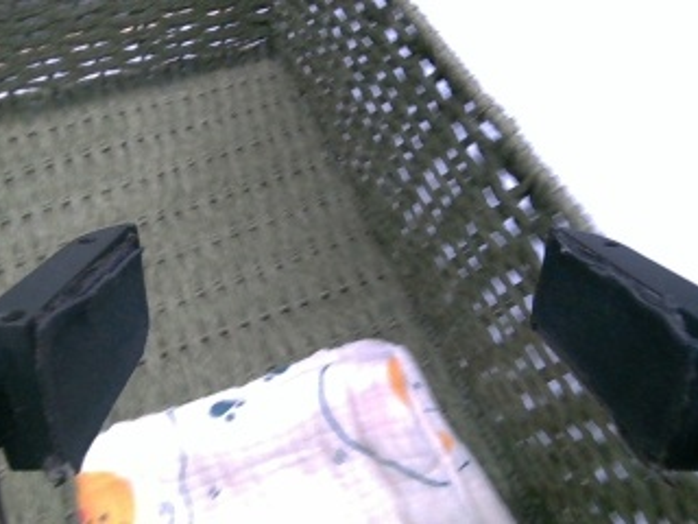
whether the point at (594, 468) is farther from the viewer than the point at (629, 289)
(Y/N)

Y

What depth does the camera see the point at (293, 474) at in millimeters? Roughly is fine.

179 millimetres

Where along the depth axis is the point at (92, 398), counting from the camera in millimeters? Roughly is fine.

76 millimetres

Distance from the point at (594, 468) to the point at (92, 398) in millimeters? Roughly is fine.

158 millimetres

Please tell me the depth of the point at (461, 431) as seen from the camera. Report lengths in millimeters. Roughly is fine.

217 millimetres

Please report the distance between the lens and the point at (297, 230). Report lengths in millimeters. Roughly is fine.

255 millimetres

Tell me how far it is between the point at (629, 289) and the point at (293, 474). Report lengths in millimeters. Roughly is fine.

142 millimetres

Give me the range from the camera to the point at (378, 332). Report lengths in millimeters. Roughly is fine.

235 millimetres

